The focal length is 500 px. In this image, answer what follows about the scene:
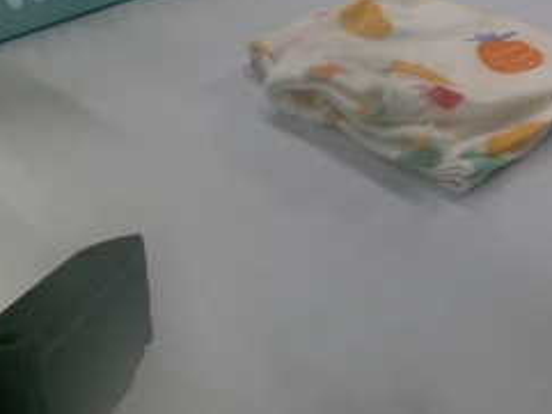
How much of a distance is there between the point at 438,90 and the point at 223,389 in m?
0.143

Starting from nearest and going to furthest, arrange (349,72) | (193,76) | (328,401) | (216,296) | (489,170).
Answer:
(328,401), (216,296), (489,170), (349,72), (193,76)

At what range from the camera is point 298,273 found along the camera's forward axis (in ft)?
0.583

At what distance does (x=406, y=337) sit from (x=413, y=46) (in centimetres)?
17.3

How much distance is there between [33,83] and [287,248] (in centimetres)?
20.5

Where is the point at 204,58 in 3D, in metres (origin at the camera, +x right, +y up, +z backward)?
(-0.042, 0.089, -0.307)

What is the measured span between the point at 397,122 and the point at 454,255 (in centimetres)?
5.8

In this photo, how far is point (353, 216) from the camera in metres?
0.195

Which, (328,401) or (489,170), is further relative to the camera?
(489,170)

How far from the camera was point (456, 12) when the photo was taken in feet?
0.926

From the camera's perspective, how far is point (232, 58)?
0.303 m

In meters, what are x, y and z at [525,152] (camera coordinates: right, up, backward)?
(0.105, 0.023, -0.203)

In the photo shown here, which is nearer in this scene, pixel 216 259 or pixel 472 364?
pixel 472 364

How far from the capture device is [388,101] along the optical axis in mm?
196

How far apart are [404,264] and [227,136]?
112 mm

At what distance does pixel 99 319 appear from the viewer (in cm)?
7.4

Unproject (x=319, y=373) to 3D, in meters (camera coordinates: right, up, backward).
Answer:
(0.013, -0.051, -0.148)

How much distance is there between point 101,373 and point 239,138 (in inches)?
6.97

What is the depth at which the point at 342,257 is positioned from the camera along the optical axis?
0.180 metres

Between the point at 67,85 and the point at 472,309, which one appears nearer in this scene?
the point at 472,309

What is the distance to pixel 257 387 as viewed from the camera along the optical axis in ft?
0.485

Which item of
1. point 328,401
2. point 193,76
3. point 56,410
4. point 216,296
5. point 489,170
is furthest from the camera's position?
point 193,76

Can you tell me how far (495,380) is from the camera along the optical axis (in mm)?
139
